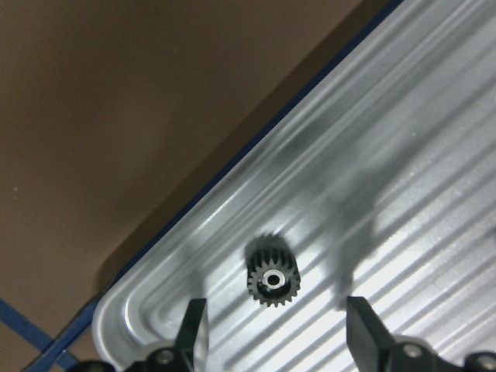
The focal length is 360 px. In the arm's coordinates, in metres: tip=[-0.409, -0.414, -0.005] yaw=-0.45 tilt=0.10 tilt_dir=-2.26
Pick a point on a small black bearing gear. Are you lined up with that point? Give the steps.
Small black bearing gear: pixel (274, 279)
Going straight down, the gripper lands at: (276, 314)
Error right in the image ~ 0.000 m
Error up in the image ~ 0.021 m
Image right, in the arm's axes = (cos(yaw), sin(yaw)) = (cos(-0.45), sin(-0.45)) = (0.900, -0.435)
Image up, in the arm's axes = (-sin(yaw), cos(yaw)) = (0.435, 0.900)
Move = error right * image right + error up * image up = 0.000 * (0.900, -0.435) + 0.021 * (0.435, 0.900) = (0.009, 0.019) m
New position = tip + move = (-0.409, -0.414) + (0.009, 0.019) = (-0.400, -0.395) m
Length of the move = sqrt(0.009**2 + 0.019**2) = 0.021 m
Lined up (within 0.02 m)? 0.021 >= 0.02, so no
